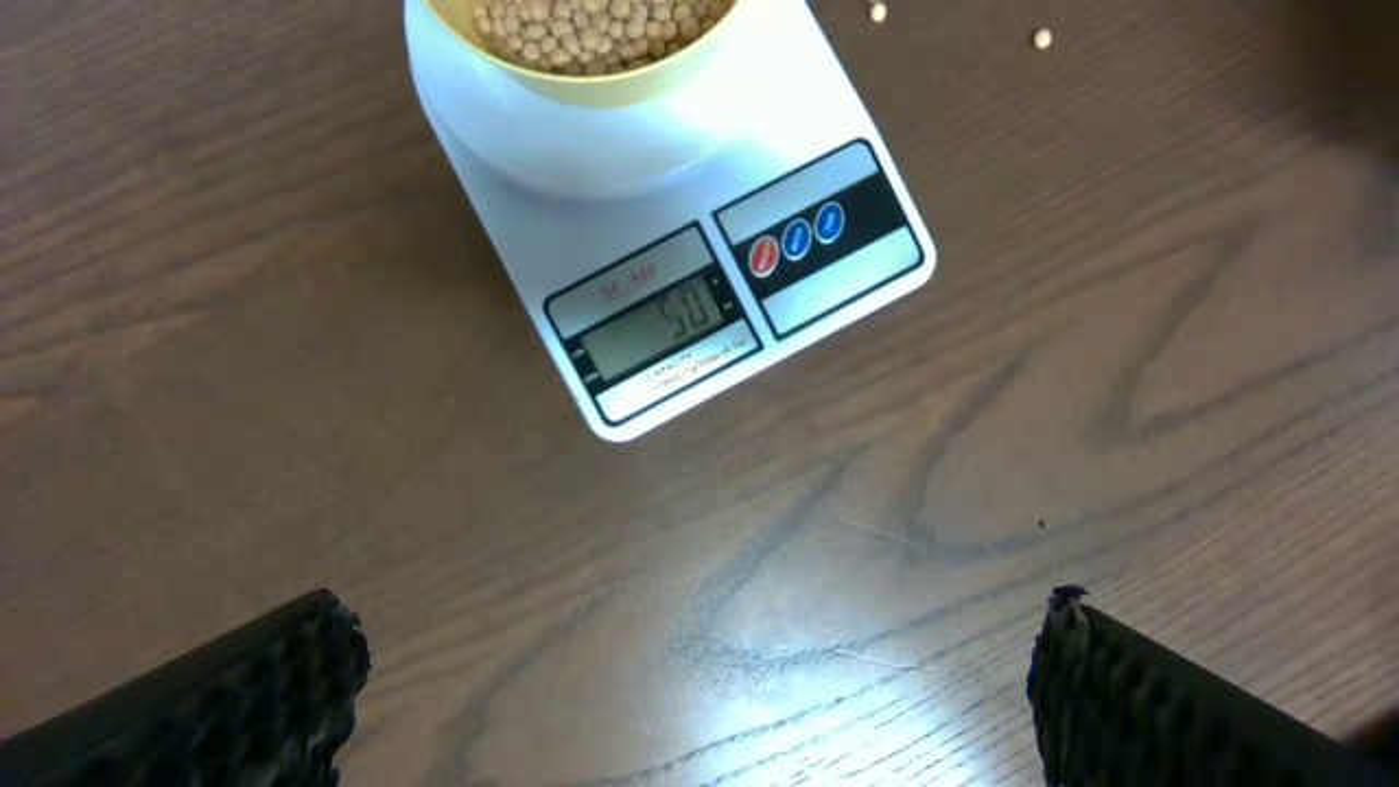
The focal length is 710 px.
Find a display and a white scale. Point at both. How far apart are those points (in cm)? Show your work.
Display: pixel (678, 315), depth: about 27.2 cm
White scale: pixel (750, 241), depth: about 27.3 cm
Offset across the image: about 4.0 cm
Depth offset = 27.3 - 27.2 = 0.1 cm
Straight-line distance = sqrt(offset across the image^2 + depth offset^2) = sqrt(4.0^2 + 0.1^2) = 4.0 cm
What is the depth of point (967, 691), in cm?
28.1
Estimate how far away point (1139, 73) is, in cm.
29.9
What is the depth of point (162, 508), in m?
0.283
